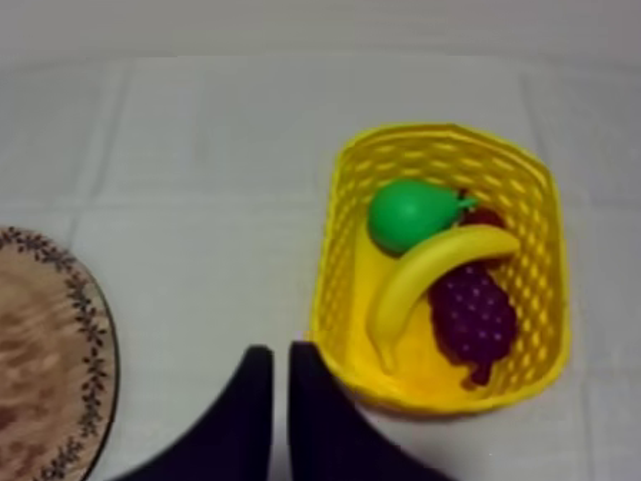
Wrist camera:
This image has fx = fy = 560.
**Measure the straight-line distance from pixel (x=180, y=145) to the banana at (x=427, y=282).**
28.8 centimetres

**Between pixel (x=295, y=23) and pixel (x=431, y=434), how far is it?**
44.5 centimetres

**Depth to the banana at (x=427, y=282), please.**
42.1 centimetres

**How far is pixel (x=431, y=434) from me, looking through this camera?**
42.1 centimetres

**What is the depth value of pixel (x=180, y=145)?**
55.0 centimetres

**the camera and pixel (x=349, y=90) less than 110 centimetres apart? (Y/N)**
Y

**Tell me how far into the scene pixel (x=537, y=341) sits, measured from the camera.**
39.8 centimetres

